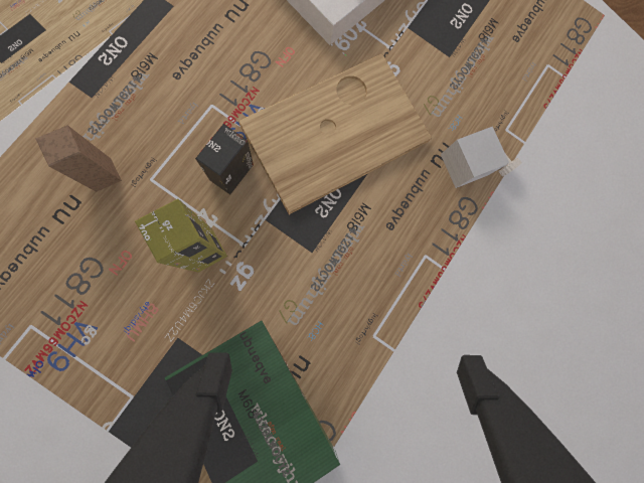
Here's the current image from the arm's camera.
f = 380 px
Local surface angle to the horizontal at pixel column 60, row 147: 0°
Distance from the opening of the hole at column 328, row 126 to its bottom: 0.3cm
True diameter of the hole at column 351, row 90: 2.7cm
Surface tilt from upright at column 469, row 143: 90°
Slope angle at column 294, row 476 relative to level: 11°
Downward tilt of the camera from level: 81°
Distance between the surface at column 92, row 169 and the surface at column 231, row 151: 10.3cm
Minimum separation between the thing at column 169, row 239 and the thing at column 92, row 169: 7.3cm
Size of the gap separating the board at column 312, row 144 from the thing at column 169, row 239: 6.1cm
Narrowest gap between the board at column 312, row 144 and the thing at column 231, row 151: 0.6cm
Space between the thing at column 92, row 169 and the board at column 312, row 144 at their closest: 10.7cm
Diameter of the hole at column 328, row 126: 1.4cm
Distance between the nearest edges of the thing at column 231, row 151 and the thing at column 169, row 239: 3.2cm
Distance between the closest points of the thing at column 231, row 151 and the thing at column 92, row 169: 7.0cm
